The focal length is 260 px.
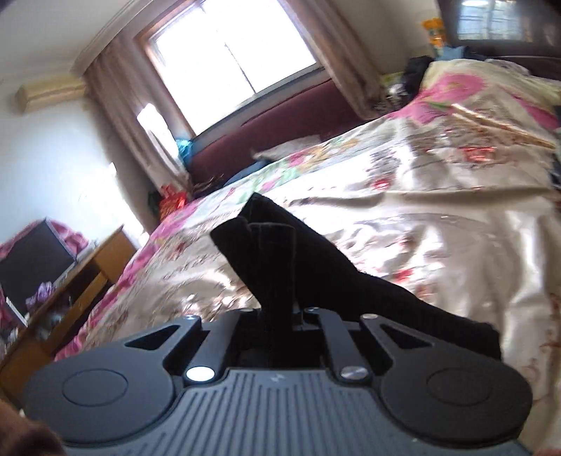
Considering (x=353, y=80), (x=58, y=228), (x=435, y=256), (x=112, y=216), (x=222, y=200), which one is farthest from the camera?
(x=112, y=216)

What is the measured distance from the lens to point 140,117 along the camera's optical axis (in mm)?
2067

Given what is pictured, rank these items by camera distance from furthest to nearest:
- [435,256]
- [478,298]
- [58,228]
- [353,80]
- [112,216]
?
1. [112,216]
2. [353,80]
3. [58,228]
4. [435,256]
5. [478,298]

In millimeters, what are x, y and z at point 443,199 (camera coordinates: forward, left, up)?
(388, -294, 62)

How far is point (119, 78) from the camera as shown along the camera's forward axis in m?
1.930

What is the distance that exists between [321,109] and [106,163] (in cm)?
201.9

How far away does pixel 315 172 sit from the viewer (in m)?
0.833

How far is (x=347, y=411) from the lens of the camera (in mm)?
43

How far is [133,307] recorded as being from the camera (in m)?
0.623

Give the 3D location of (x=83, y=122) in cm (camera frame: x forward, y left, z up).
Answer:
(186.3, 188.3, 110.0)

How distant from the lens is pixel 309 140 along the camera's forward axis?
1922mm

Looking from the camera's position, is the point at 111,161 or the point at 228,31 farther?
the point at 111,161

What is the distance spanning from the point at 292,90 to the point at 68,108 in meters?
2.183

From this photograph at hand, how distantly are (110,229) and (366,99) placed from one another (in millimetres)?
2377

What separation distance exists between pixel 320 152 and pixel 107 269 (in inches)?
53.17

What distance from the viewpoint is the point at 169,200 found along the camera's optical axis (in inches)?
91.69

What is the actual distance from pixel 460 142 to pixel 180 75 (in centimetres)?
251.5

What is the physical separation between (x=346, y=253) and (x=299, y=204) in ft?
0.894

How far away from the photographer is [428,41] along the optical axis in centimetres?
115.3

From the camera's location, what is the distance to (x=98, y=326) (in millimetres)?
672

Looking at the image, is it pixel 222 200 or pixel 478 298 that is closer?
pixel 478 298

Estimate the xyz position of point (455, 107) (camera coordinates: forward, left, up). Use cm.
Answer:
(55.8, -52.2, 36.9)
